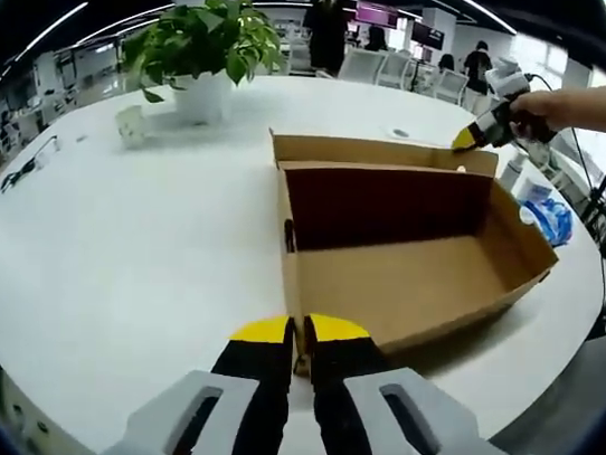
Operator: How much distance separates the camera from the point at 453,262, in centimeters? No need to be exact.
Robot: 24 cm
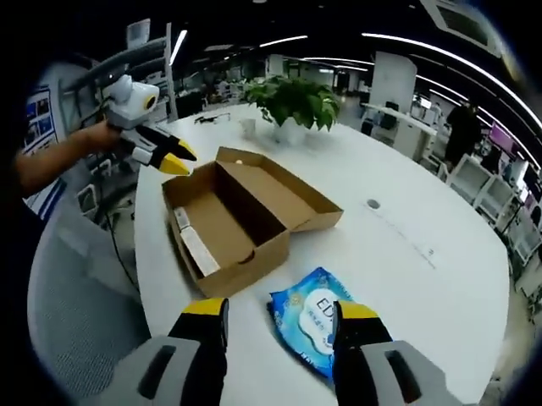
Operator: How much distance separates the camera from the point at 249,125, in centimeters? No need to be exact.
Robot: 73 cm
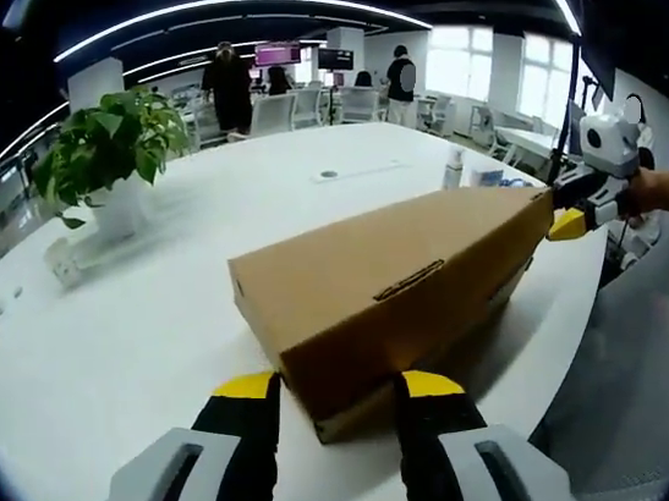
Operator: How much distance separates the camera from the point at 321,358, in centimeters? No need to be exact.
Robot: 8 cm
